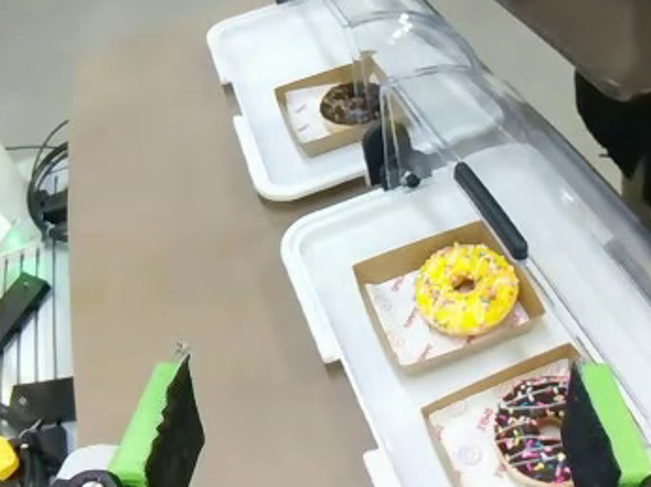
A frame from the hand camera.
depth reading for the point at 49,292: 96.3 cm.
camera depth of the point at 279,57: 98.2 cm.
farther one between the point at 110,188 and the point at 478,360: The point at 110,188.
